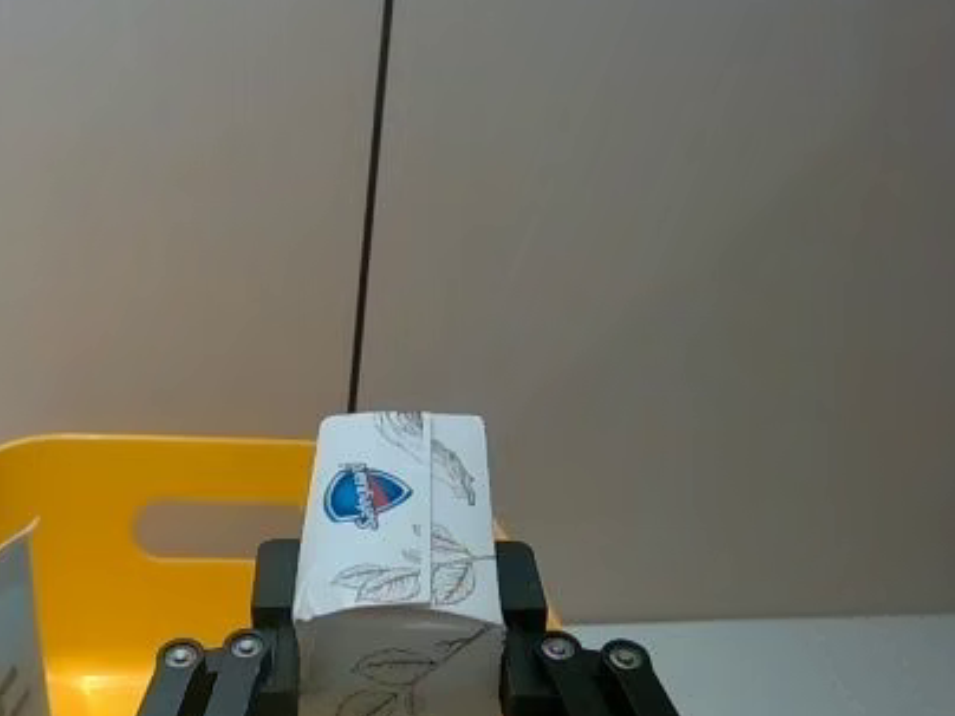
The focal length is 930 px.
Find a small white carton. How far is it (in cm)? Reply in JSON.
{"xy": [395, 591], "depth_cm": 15.2}
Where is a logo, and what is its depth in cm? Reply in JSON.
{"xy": [360, 492], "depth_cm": 16.7}
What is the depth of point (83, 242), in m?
0.398
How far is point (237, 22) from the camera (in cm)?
37.8
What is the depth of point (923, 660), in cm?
49.7
